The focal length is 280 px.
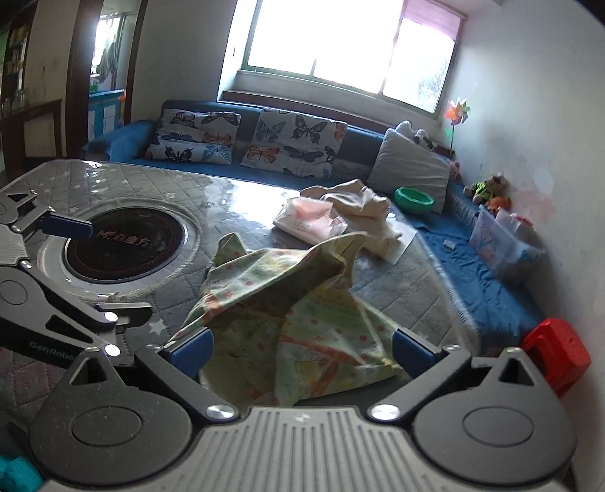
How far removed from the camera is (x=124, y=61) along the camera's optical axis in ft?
8.724

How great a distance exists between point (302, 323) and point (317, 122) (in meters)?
1.767

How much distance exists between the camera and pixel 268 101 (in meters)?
2.025

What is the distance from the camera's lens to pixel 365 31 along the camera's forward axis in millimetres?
2040

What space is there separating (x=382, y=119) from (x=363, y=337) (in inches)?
103.50

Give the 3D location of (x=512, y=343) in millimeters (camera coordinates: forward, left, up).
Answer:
(914, -896, -344)

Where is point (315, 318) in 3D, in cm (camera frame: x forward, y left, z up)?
(34.4, -1.7, -7.0)

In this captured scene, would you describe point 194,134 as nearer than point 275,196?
No

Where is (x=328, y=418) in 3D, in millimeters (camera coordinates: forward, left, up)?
(54, -6, -34)

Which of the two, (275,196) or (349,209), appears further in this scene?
(275,196)

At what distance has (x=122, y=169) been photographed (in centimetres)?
64.9

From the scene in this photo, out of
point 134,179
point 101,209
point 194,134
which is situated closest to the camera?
point 101,209

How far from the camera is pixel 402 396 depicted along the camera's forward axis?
6.2cm

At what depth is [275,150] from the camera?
5.919ft

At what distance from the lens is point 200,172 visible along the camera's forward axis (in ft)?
5.059

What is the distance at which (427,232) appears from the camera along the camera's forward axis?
1.469m

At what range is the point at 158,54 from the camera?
1.545 metres

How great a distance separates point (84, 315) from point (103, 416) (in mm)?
99

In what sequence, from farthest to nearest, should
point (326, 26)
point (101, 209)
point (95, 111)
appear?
point (95, 111) > point (326, 26) > point (101, 209)

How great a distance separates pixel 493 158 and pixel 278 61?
84.12 inches

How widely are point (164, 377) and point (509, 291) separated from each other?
156.1cm

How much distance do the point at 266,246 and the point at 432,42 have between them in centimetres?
308.2
